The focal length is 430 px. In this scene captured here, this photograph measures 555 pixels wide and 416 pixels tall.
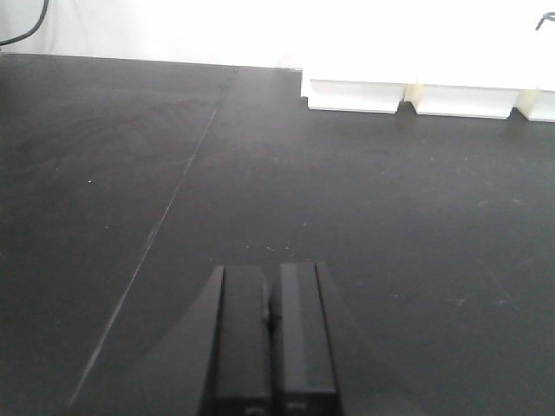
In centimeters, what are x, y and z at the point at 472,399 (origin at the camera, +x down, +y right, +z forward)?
(12.5, 12.0, 25.5)

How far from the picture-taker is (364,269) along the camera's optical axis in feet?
1.139

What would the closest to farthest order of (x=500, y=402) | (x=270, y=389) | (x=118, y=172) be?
1. (x=270, y=389)
2. (x=500, y=402)
3. (x=118, y=172)

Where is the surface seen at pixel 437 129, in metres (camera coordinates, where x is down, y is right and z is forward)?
(-0.080, 0.228, 0.585)

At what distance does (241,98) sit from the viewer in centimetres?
66.8

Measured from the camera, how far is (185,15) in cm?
78.4

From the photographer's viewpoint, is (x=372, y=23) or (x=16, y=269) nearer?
(x=16, y=269)

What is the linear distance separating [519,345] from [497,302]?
39 millimetres

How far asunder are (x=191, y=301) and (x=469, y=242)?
0.246 meters

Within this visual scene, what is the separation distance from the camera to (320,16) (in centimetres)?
71.9

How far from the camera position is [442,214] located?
0.416 metres

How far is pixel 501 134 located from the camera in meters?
0.577

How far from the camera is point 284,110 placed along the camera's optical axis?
0.630 metres

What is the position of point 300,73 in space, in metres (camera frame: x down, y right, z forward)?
(-0.212, 0.057, 0.787)

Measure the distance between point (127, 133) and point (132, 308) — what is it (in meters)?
0.303

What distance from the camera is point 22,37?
0.814 m

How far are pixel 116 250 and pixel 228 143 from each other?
0.221 meters

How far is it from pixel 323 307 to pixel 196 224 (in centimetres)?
30.8

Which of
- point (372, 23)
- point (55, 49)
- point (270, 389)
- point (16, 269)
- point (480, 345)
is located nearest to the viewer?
point (270, 389)

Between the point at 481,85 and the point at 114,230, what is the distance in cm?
49.6

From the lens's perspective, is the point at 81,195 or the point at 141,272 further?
the point at 81,195

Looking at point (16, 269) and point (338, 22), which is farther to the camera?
point (338, 22)

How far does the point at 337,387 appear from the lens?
0.071 m
